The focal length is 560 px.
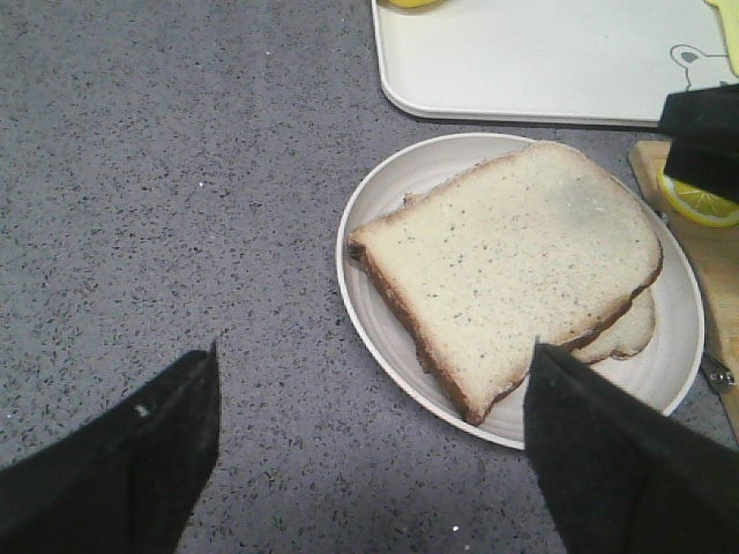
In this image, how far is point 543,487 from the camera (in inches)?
4.00

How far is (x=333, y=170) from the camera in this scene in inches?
14.28

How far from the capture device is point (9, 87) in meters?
0.37

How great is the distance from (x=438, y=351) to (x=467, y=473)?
6.0cm

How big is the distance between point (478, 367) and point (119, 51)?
0.33 metres

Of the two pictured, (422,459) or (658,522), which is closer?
(658,522)

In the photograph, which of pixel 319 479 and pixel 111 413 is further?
pixel 319 479

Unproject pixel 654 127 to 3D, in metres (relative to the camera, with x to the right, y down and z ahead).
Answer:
(0.210, -0.092, 0.424)

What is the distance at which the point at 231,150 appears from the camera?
36.1 centimetres

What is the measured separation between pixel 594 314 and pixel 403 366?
9.4cm

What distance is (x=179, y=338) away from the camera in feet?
0.93

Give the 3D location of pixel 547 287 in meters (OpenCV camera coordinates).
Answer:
(0.085, 0.018, 0.272)

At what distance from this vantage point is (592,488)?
0.09 metres

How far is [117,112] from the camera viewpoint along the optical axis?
36.8 centimetres

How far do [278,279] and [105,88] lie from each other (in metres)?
0.19

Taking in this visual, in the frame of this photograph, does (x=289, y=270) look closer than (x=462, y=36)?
Yes

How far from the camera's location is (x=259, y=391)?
27.5 cm

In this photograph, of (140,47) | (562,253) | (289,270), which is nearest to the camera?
(562,253)

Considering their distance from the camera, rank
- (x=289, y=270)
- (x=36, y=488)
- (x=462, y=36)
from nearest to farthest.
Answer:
(x=36, y=488) < (x=289, y=270) < (x=462, y=36)

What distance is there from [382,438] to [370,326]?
0.177 ft

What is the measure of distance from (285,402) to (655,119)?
13.02 inches

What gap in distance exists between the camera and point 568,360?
9.9 centimetres

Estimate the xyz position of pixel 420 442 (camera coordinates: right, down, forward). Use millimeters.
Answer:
(24, 91, 270)
